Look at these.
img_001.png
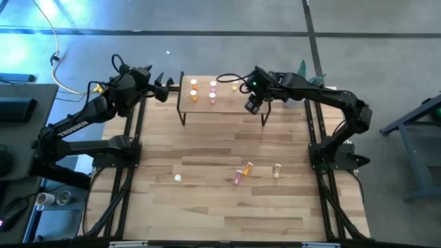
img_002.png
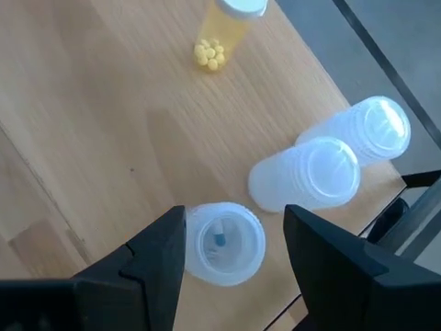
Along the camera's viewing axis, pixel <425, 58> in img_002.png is 1741 millimeters out.
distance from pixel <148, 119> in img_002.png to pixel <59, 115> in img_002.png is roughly 49 millimeters
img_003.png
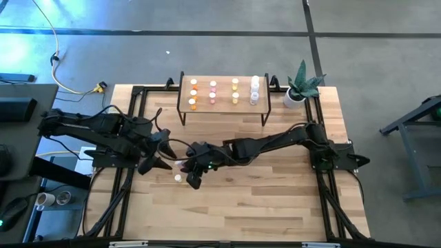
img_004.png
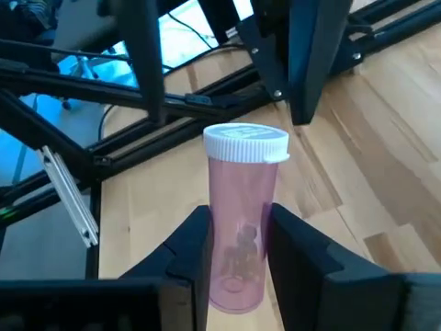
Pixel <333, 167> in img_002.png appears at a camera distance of 135 millimeters.
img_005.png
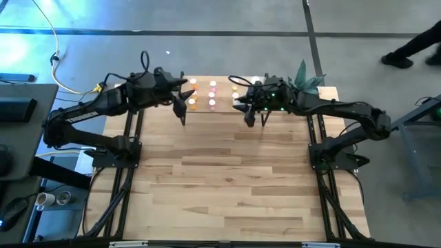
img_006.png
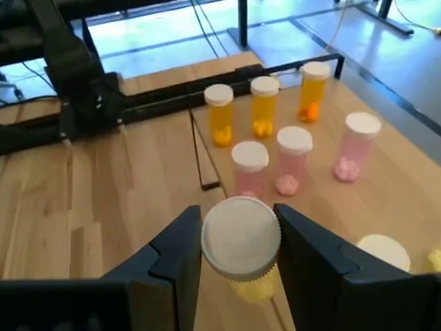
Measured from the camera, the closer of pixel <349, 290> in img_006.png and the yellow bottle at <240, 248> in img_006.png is pixel <349, 290> in img_006.png.
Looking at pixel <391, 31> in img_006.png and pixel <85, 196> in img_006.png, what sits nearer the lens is pixel <85, 196> in img_006.png.
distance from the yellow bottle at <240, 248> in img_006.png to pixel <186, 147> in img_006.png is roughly 456 millimeters
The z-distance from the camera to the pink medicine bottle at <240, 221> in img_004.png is 97 millimeters.
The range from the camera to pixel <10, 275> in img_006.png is 384 millimeters.
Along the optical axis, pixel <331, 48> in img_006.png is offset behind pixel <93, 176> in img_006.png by 2023 millimeters.
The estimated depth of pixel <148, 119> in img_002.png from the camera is 176 millimeters.
